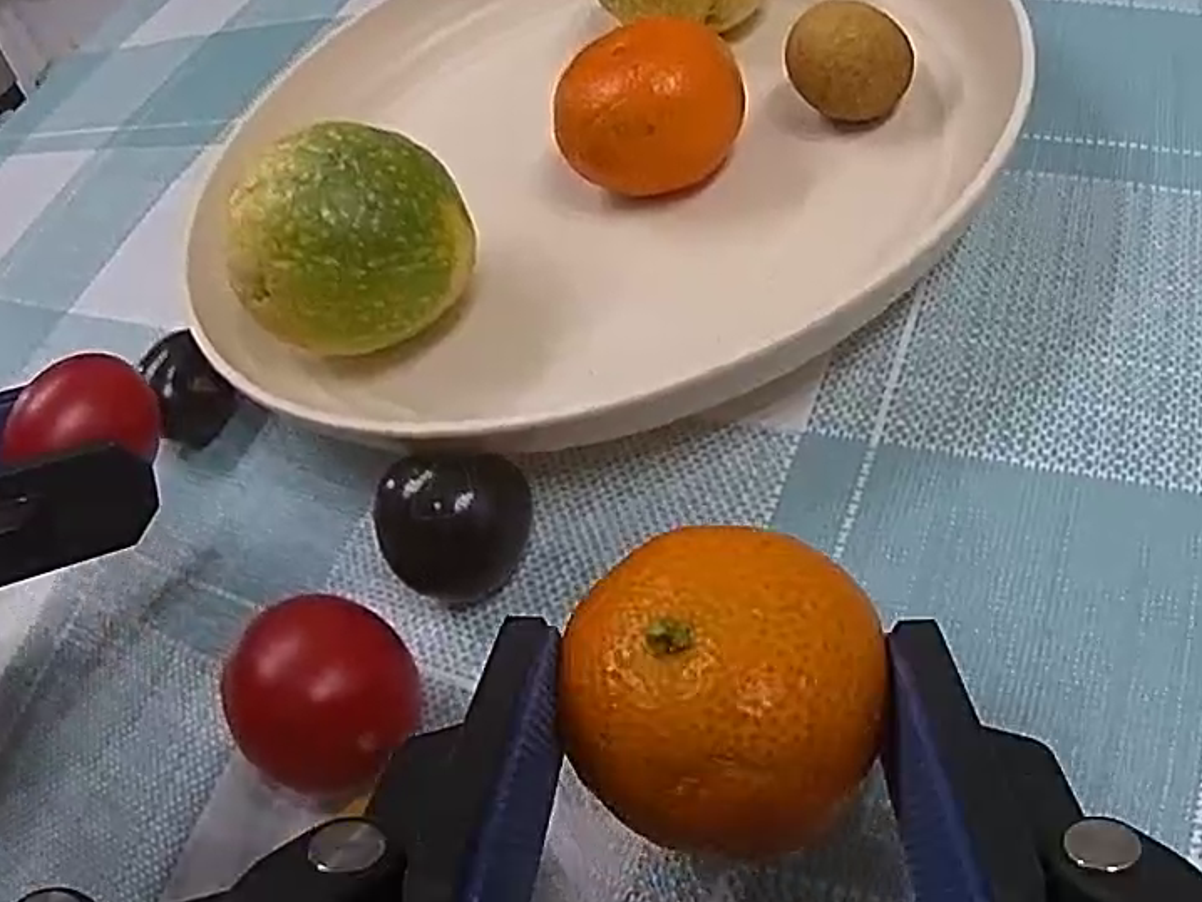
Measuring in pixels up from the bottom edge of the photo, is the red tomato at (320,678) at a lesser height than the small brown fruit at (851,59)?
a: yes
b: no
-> a
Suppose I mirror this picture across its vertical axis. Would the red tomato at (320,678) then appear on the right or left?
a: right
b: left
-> a
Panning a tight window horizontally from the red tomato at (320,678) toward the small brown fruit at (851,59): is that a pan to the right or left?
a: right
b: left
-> a
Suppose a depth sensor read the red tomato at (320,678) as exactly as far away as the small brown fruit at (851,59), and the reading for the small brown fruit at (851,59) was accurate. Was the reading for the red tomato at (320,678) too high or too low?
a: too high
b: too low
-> a
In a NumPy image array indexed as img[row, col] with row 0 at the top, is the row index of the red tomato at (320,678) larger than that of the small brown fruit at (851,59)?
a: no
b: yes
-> b
